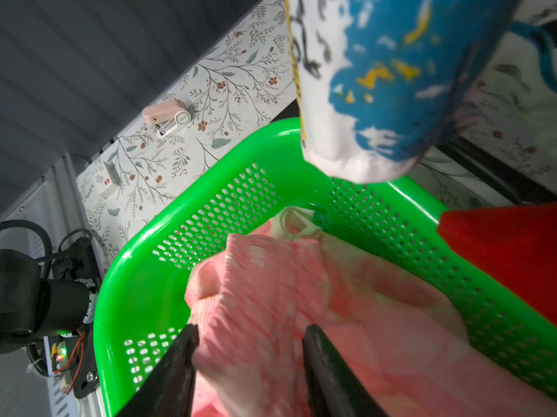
The distance from the camera to the spot at pixel (226, 223) is 9.2 inches.
The distance from the camera to the spot at pixel (164, 199) is 12.8 inches.
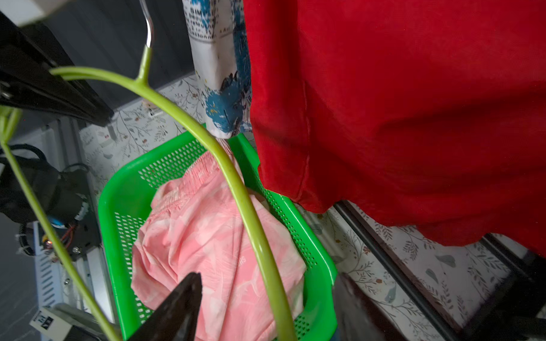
The distance from the camera to the spot at pixel (255, 42) is 5.6 inches.
The distance from the camera to the spot at pixel (398, 168) is 7.7 inches.
